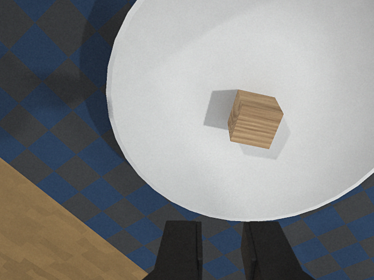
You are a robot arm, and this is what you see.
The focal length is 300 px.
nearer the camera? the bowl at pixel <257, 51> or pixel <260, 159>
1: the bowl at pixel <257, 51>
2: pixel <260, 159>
1: the bowl at pixel <257, 51>
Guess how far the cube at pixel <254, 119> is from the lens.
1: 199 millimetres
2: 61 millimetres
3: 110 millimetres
1: 199 millimetres
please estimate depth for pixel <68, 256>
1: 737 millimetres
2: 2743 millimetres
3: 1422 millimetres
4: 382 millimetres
3: 1422 millimetres
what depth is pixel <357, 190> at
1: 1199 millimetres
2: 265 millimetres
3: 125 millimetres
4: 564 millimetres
2: 265 millimetres
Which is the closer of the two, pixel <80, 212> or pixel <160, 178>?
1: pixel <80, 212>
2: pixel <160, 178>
2: pixel <160, 178>
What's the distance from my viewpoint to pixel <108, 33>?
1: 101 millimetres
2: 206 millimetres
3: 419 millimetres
2: 206 millimetres
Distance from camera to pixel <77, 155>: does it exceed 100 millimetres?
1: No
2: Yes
2: Yes
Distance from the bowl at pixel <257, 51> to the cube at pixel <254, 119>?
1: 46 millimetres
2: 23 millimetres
1: 46 millimetres
